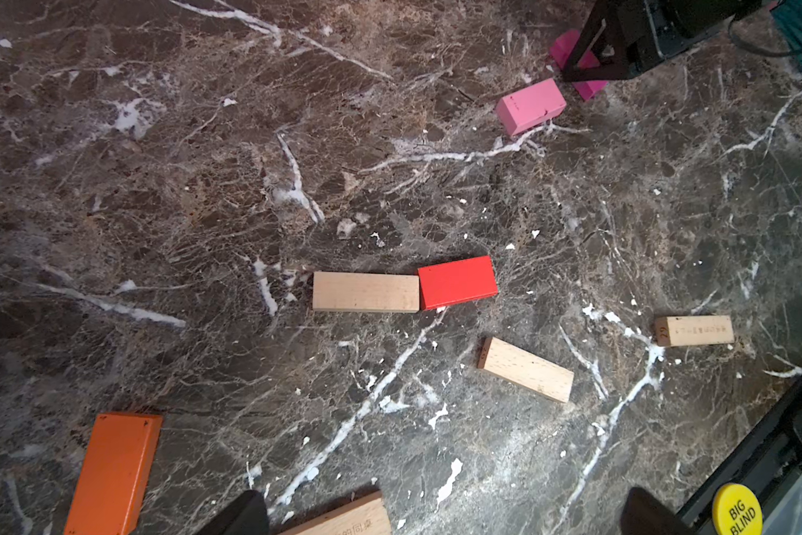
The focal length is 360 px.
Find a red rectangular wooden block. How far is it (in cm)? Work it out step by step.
Location: (457, 282)
Endpoints: (419, 289), (495, 275)
Size in the image = √((495 − 419)² + (289 − 275)²) = 77 px
Physical size ≈ 6.2 cm
Distance = focal length × physical size ÷ size in the image = 360 × 6.2 ÷ 77 = 29.0 cm
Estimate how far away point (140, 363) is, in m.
0.23
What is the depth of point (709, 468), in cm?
32.8
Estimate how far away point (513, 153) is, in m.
0.33
